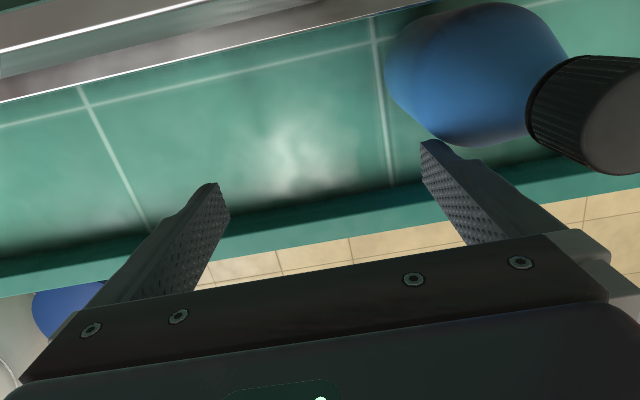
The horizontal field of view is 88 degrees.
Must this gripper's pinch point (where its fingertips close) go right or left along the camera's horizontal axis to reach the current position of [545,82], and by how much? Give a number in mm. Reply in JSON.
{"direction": "right", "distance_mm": 66}

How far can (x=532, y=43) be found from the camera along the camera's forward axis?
0.118 meters

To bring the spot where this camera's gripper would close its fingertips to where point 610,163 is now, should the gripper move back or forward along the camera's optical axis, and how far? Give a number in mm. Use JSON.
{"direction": "back", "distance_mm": 101}

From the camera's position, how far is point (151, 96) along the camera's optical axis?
0.829ft

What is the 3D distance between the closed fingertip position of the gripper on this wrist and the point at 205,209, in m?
0.062

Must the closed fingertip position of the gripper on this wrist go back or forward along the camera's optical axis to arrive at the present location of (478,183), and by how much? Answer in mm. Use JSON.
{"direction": "back", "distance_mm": 67}

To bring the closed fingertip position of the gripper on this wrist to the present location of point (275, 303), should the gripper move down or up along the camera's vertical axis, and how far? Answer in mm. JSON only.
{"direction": "down", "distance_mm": 31}

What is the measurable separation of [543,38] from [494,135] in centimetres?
3.7

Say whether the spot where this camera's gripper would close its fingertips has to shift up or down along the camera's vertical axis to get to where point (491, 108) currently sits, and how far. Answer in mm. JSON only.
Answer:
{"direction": "up", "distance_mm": 24}

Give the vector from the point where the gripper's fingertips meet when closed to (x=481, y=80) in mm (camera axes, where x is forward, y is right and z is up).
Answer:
(-60, 60, 35)

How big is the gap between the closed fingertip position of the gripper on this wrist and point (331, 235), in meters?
0.087

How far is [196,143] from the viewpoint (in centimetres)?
26.8

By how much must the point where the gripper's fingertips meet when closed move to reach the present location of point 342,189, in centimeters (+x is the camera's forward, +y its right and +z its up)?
(9.9, 1.9, -0.1)

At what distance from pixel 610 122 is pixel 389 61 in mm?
159

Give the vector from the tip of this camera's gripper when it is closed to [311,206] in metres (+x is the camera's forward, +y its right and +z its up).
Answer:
(0.097, -0.007, -0.015)

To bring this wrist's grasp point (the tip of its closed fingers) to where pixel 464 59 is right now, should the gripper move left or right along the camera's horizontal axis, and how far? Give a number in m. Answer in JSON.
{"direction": "right", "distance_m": 0.057}

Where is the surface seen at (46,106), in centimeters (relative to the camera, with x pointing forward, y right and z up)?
(25.6, -21.0, 7.2)

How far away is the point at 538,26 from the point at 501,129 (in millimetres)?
43

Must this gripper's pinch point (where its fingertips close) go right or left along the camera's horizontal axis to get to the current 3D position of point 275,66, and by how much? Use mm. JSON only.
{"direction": "left", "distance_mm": 32}

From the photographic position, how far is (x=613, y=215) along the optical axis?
1.279 m
